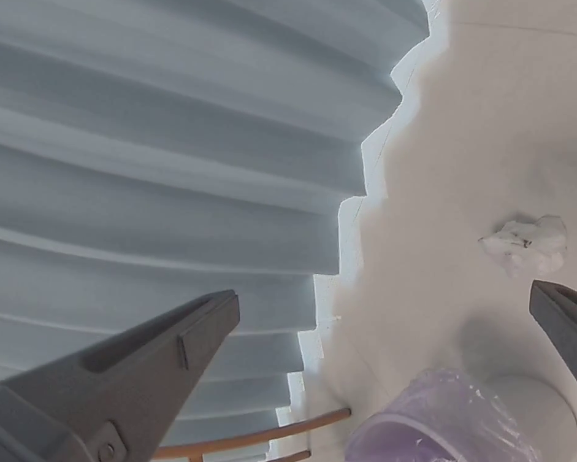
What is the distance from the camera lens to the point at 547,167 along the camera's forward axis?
0.348 metres

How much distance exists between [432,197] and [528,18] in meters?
0.379

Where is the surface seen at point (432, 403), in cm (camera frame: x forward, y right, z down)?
(30.3, 13.4, 18.8)

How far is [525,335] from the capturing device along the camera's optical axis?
0.389m

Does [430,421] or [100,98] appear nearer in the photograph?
[430,421]

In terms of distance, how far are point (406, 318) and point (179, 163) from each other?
0.518 m

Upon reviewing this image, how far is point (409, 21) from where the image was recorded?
1.617ft

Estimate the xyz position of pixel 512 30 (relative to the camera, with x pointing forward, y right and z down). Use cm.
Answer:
(37.1, 37.1, -33.1)

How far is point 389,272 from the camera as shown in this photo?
0.677m

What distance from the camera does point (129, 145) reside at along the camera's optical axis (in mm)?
511

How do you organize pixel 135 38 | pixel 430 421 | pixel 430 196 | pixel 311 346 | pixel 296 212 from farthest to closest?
pixel 311 346 > pixel 296 212 > pixel 430 196 > pixel 135 38 > pixel 430 421

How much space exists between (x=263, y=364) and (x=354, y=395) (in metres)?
0.265

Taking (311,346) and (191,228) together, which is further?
(311,346)

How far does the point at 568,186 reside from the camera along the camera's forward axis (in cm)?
32.1

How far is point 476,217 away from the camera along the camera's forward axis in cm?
47.0

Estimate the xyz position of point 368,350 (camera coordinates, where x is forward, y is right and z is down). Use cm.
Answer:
(73.6, 17.2, 28.5)

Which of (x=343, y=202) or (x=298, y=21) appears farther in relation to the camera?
(x=343, y=202)

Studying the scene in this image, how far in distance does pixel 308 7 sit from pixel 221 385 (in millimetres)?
1002

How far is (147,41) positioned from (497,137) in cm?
59.6

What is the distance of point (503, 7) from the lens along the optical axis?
37.9cm

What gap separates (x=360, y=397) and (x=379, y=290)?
284 millimetres

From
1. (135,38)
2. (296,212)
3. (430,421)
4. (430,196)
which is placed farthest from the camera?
(296,212)

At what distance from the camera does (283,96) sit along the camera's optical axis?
0.575 metres
